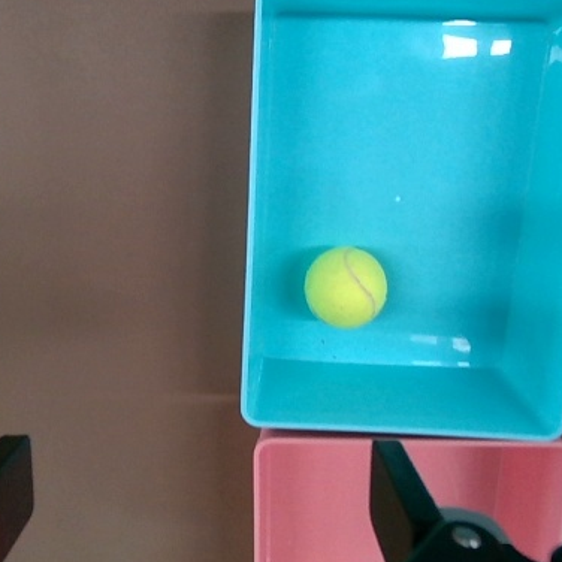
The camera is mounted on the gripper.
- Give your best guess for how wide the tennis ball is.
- 6.6 centimeters.
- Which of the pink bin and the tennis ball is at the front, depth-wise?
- The tennis ball.
